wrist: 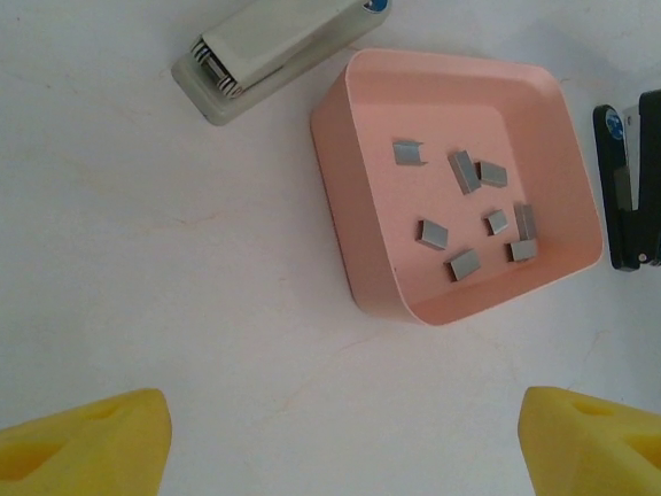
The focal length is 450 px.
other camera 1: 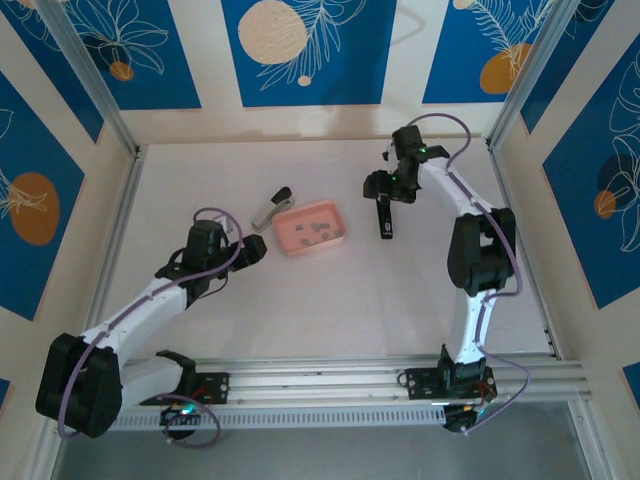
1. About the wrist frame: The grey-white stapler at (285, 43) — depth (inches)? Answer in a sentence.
The grey-white stapler at (285, 43) appears at a camera distance of 7.3 inches.
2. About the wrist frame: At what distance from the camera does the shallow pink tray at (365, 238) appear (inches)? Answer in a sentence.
The estimated depth of the shallow pink tray at (365, 238) from the camera is 7.9 inches.
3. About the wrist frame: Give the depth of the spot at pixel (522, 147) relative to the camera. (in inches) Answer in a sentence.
The depth of the spot at pixel (522, 147) is 12.4 inches.
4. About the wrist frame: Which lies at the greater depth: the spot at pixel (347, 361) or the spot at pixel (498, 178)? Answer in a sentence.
Between the spot at pixel (347, 361) and the spot at pixel (498, 178), the greater distance from the camera belongs to the spot at pixel (498, 178).
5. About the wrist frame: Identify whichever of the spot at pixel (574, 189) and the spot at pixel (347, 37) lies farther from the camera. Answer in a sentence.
Depth comparison of the spot at pixel (574, 189) and the spot at pixel (347, 37): the farther is the spot at pixel (574, 189).
